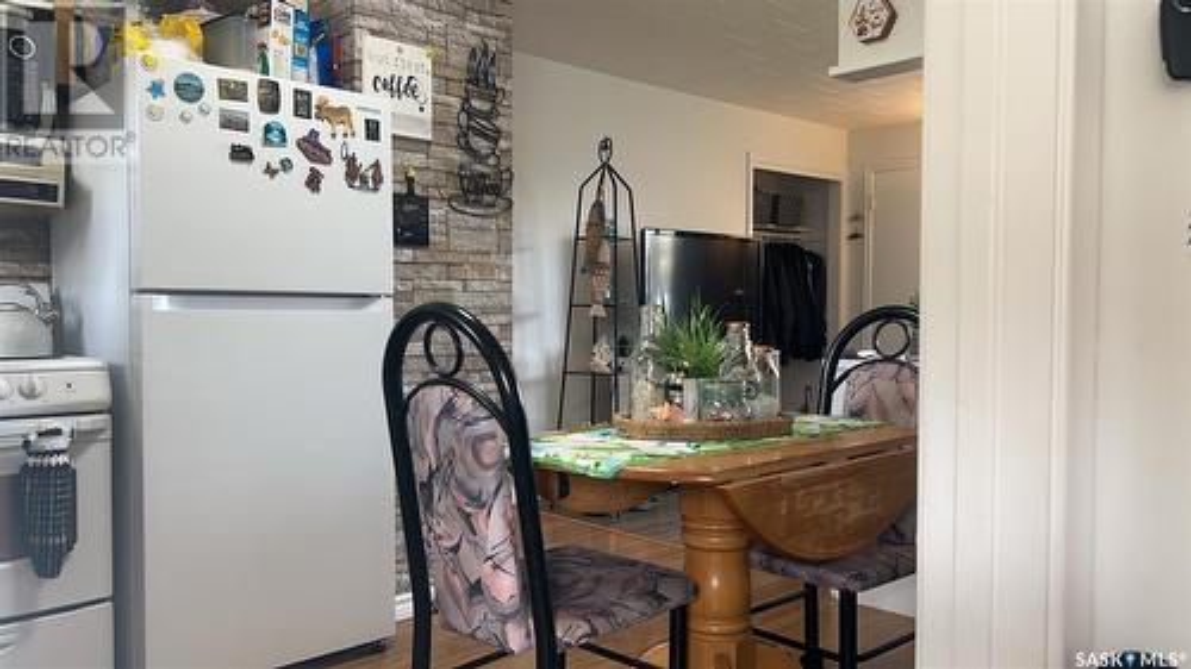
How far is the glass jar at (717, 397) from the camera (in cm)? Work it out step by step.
Edges: (683, 402), (748, 401)
True size ≈ 14.3 cm
Size in pixels = sqrt((748 - 683)^2 + (402 - 401)^2) = 65 px
Focal length ≈ 910 px
Distance = focal length * true size / size in pixels = 910 * 14.3 / 65 = 200.2 cm
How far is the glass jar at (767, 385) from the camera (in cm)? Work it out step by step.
Edges: (766, 345), (770, 417)
True size ≈ 16.6 cm
Size in pixels = sqrt((770 - 766)^2 + (417 - 345)^2) = 72 px
Distance = focal length * true size / size in pixels = 910 * 16.6 / 72 = 209.8 cm
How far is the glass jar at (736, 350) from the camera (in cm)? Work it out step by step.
Edges: (739, 321), (735, 378)
True size ≈ 13.1 cm
Size in pixels = sqrt((739 - 735)^2 + (378 - 321)^2) = 57 px
Distance = focal length * true size / size in pixels = 910 * 13.1 / 57 = 209.1 cm
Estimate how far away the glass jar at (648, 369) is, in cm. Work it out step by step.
Edges: (647, 305), (647, 418)
True size ≈ 25.4 cm
Size in pixels = 418 - 305 = 113 px
Distance = focal length * true size / size in pixels = 910 * 25.4 / 113 = 204.5 cm
